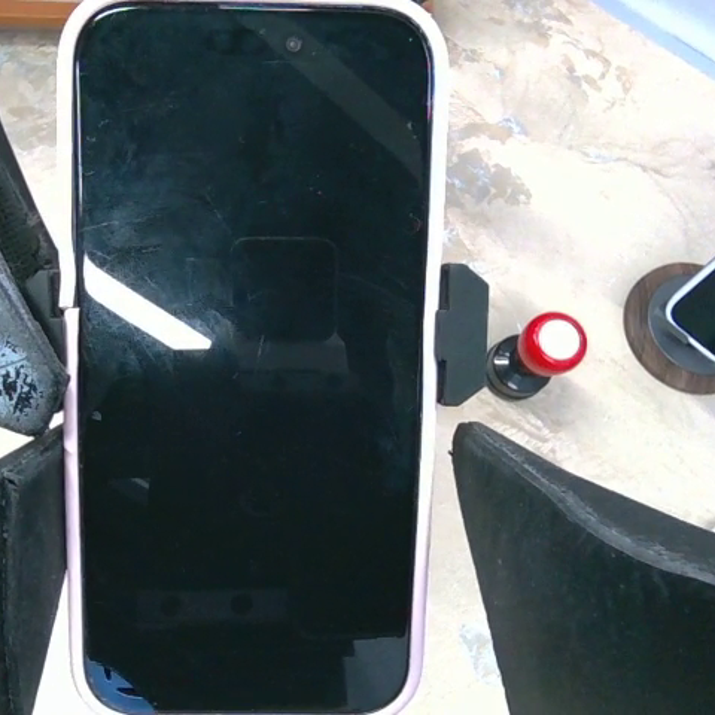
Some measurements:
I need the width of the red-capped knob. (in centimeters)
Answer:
3.7
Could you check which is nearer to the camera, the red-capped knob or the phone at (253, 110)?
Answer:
phone
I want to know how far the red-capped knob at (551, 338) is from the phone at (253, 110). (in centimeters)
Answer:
28.8
